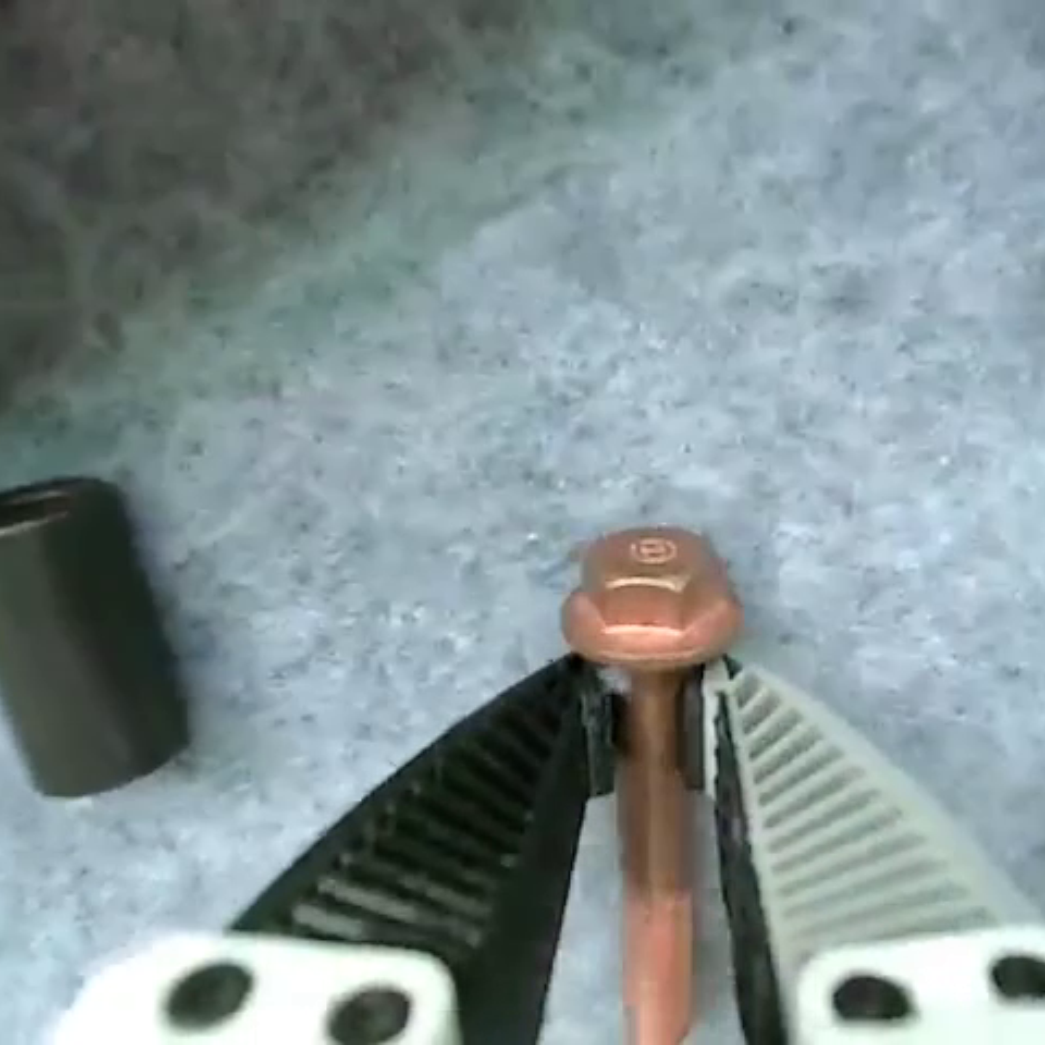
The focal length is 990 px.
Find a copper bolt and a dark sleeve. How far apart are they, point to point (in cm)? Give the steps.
Copper bolt: at (656, 741), depth ~ 12.0 cm
Dark sleeve: at (77, 632), depth ~ 11.5 cm
Gap across the image ~ 6.9 cm
Depth gap = 12.0 - 11.5 = 0.5 cm
Distance = sqrt(gap across the image**2 + depth gap**2) = sqrt(6.9**2 + 0.5**2) = 6.9 cm
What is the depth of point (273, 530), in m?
0.122
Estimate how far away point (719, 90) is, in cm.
10.1
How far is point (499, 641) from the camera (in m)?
0.127
